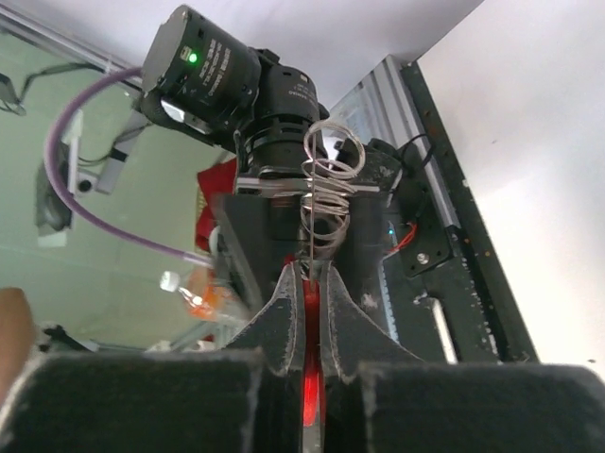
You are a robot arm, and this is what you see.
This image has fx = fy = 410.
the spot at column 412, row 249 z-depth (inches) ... 20.8
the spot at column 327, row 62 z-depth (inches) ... 28.4
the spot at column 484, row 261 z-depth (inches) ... 18.2
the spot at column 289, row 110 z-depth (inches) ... 10.3
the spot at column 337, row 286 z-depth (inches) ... 4.6
